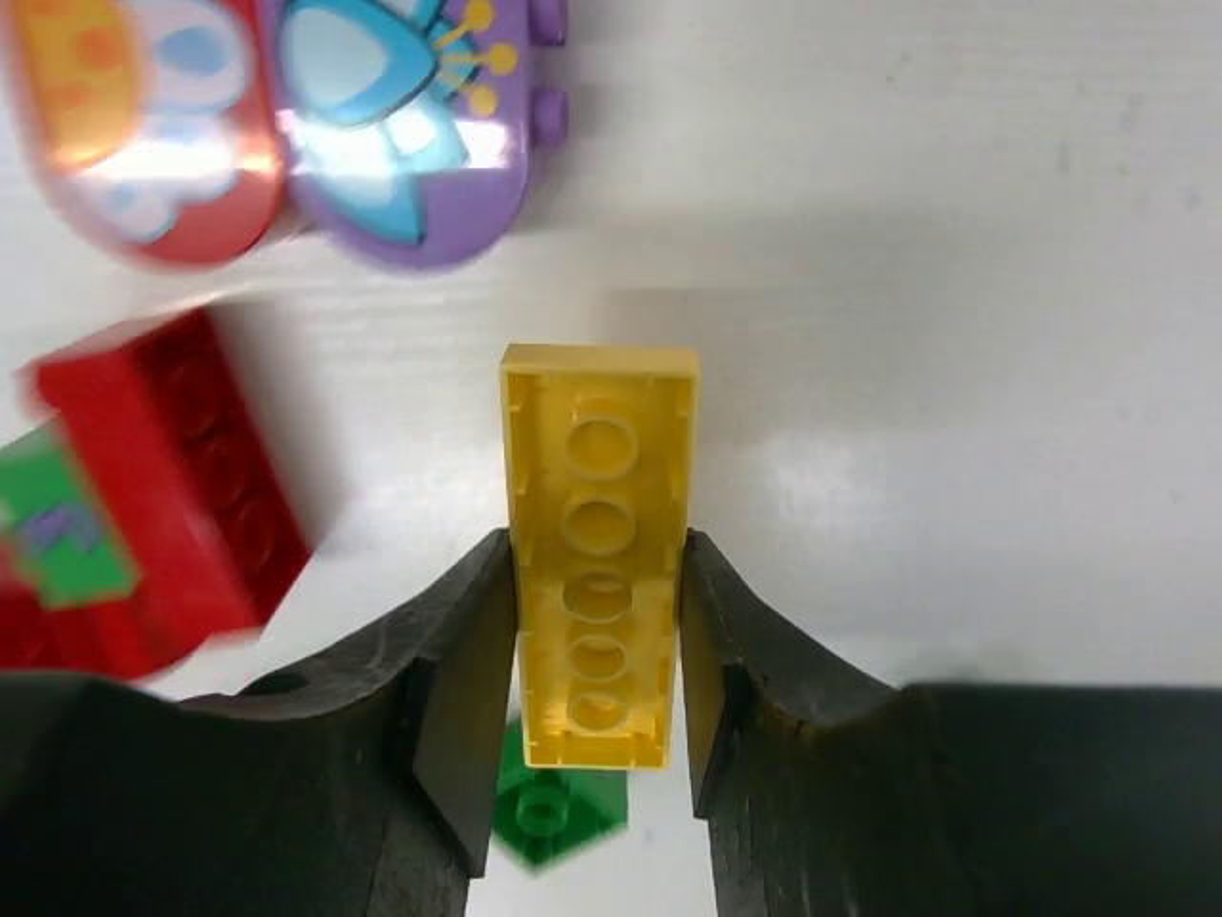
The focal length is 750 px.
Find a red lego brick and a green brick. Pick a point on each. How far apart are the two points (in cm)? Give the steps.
Red lego brick: at (146, 396), depth ≈ 13.2 cm
Green brick: at (62, 539), depth ≈ 14.2 cm
Offset in the image plane ≈ 3.5 cm
Depth offset = 14.2 − 13.2 = 1.0 cm
Total distance = √(offset in the image plane² + depth offset²) = √(3.5² + 1.0²) = 3.6 cm
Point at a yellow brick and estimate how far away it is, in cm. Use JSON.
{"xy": [600, 419], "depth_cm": 12.2}
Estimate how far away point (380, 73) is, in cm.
10.9
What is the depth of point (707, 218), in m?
0.149
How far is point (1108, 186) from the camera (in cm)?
14.7
